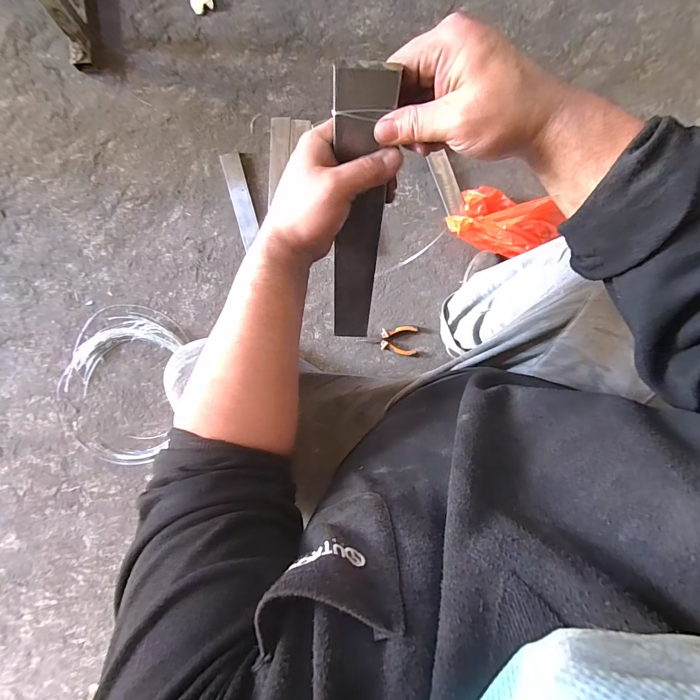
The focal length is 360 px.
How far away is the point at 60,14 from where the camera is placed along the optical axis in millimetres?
806

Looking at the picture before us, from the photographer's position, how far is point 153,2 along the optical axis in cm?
89.0

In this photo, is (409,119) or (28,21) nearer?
(409,119)

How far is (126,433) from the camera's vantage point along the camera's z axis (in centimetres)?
89.1

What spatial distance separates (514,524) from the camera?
21.4 centimetres

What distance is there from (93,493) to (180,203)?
74.8 cm

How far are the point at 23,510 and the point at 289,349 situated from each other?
1.008 metres

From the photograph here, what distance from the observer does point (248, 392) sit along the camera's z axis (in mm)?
320

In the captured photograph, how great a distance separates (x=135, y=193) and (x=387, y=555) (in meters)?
1.016

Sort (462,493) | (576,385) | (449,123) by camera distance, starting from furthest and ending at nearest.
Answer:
1. (576,385)
2. (449,123)
3. (462,493)

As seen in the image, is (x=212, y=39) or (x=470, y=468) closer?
(x=470, y=468)

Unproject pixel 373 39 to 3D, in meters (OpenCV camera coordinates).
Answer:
(0.057, -0.757, 0.886)

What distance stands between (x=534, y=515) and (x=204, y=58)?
1163 millimetres

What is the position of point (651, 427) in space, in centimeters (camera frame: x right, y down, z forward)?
(20.4, 5.3, 24.6)

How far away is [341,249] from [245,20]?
88.3 cm

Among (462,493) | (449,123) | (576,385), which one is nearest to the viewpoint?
(462,493)

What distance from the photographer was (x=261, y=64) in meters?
0.889

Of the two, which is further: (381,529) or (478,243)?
(478,243)

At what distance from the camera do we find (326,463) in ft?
1.414

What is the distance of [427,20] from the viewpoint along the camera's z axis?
2.953 feet

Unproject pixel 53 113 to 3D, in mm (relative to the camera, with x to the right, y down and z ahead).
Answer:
(-733, -585, 898)

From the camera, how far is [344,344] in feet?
3.026

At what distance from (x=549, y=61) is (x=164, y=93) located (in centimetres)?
95.2
